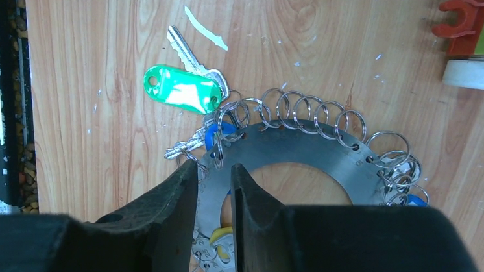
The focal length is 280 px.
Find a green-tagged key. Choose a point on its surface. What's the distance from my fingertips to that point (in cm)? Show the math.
Where the fingertips would meet: pixel (213, 167), depth: about 14.9 cm
Green-tagged key: pixel (183, 89), depth: about 16.8 cm
Ahead = object depth - fingertip depth = 16.8 - 14.9 = 1.9 cm
Right of the fingertips: about -1.8 cm
Down from the fingertips: about -4.5 cm
Straight-line distance = sqrt(ahead^2 + right^2 + down^2) = sqrt(1.9^2 + (-1.8)^2 + (-4.5)^2) = 5.2 cm
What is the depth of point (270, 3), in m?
0.15
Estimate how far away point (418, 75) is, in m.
0.16
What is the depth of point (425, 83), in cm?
15.8
